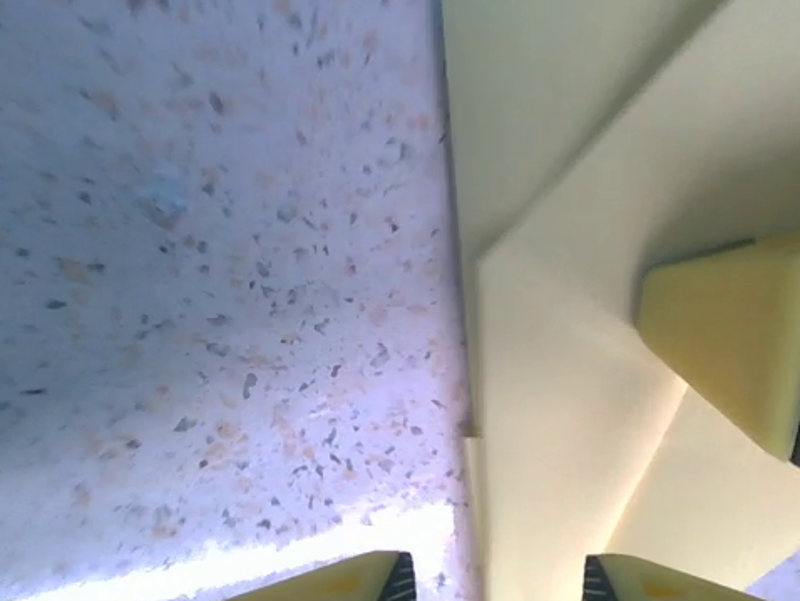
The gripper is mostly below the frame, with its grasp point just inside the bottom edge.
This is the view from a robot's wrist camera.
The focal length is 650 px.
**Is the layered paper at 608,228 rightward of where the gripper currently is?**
yes

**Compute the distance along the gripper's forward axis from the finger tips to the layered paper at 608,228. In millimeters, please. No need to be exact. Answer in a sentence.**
Only counting the approach direction, the layered paper at 608,228 is forward of the fingertip plane by 64 millimetres.

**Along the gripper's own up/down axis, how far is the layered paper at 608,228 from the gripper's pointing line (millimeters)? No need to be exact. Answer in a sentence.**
Measured in the wrist cam image, the layered paper at 608,228's vertical distance from the end effector's aim line is 33 millimetres up.

